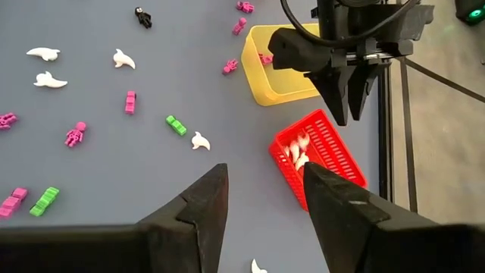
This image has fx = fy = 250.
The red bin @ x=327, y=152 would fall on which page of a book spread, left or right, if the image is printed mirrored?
left
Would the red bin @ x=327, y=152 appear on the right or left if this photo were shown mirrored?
left
